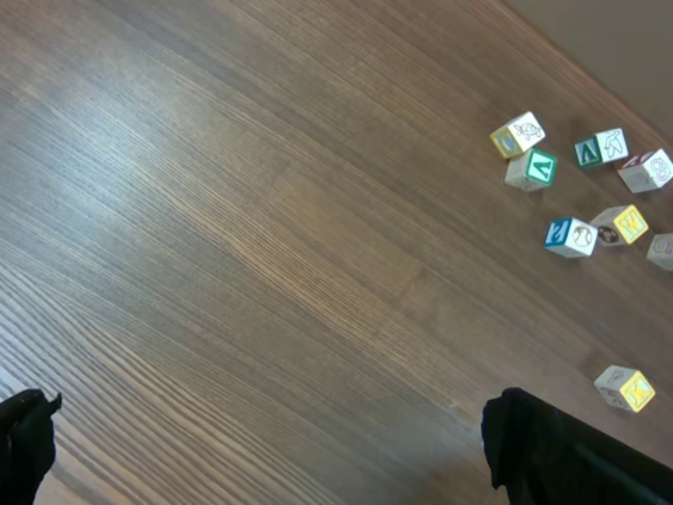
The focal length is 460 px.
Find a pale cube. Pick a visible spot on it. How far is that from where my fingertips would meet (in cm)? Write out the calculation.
Where the fingertips would meet: at (270, 415), depth ≈ 9.5 cm
Pale cube: at (626, 387), depth ≈ 43.9 cm
Forward = object depth - fingertip depth = 43.9 - 9.5 = 34.4 cm
Right of the fingertips ≈ 34.3 cm
Down from the fingertips ≈ 9.7 cm
Distance = √(forward² + right² + down²) = √(34.4² + 34.3² + 9.7²) = 49.5 cm
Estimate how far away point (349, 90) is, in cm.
45.2
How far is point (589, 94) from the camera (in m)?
0.495
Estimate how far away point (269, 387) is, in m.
0.417
